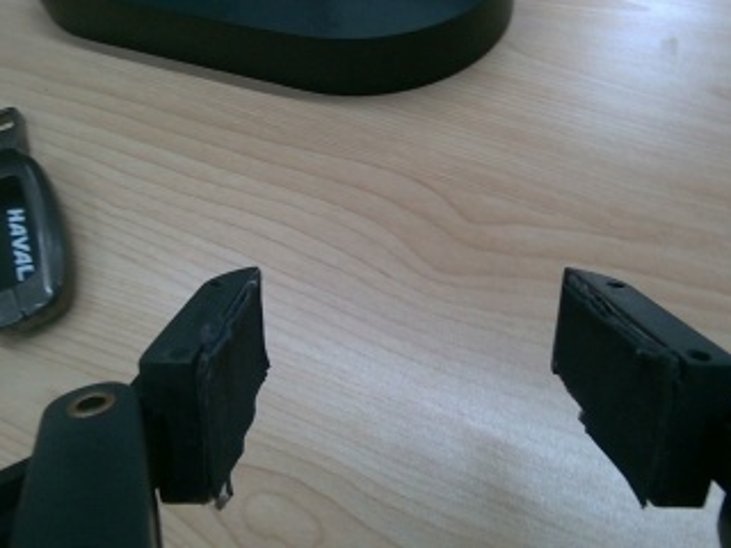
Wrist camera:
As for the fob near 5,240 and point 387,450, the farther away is the fob near 5,240.
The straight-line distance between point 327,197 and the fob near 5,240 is 0.124 m.
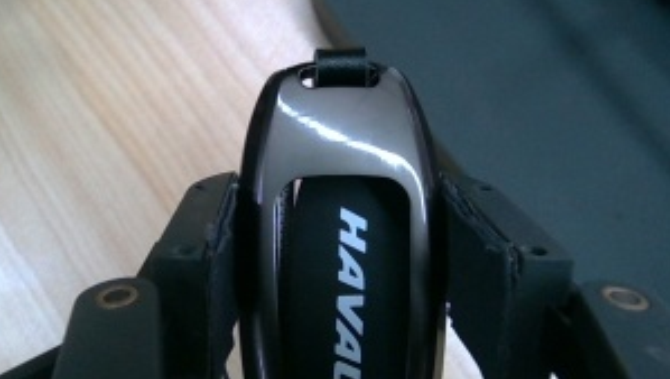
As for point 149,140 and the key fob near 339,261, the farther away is point 149,140.
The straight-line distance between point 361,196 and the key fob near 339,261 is 0.012 m.
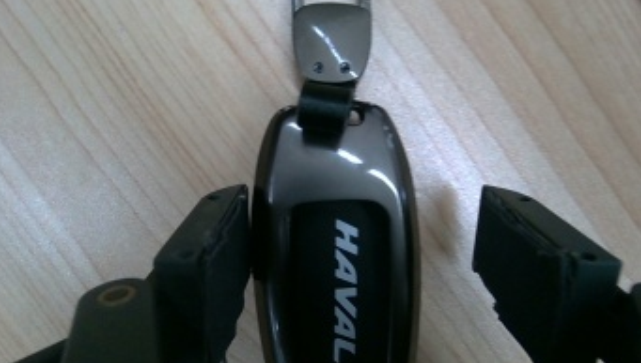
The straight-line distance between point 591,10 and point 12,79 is 0.163 m.
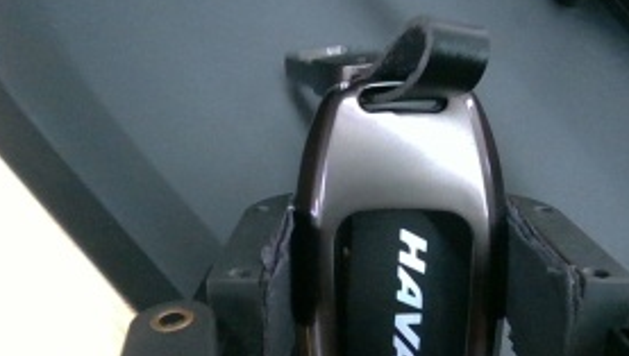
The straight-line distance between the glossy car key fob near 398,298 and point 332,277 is 0.012 m.
